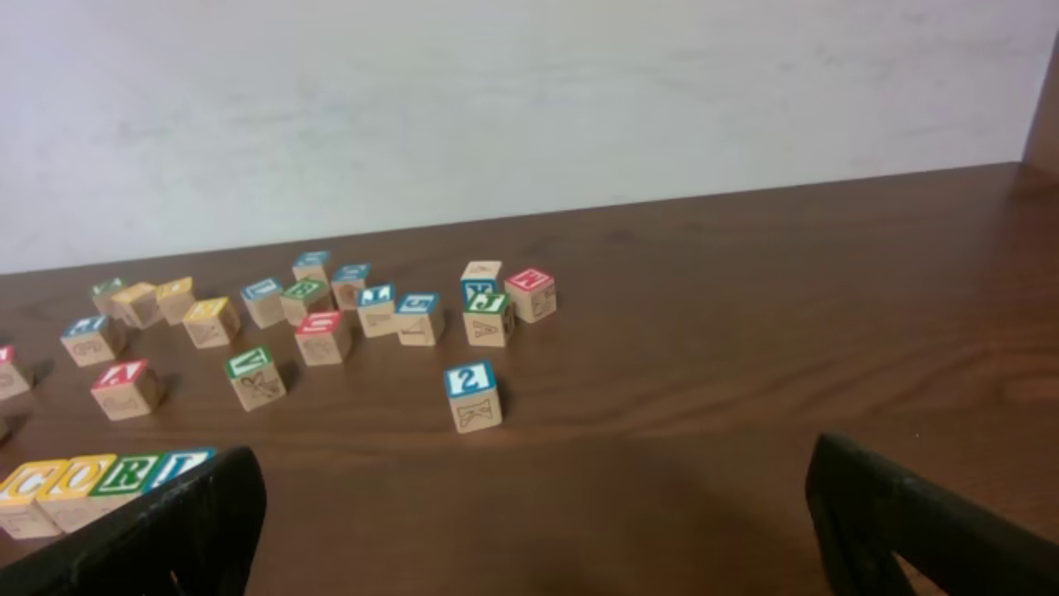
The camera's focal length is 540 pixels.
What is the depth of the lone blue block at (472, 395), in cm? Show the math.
Real span ≈ 4.1 cm
Edges: (465, 365), (481, 429)
Span in pixels = √((481 - 465)² + (429 - 365)²) = 66 px
Depth = focal length × real span / span in pixels = 540 × 4.1 / 66 = 33.5 cm
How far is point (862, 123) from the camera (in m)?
0.59
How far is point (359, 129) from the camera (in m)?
0.57
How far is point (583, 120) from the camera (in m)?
0.58
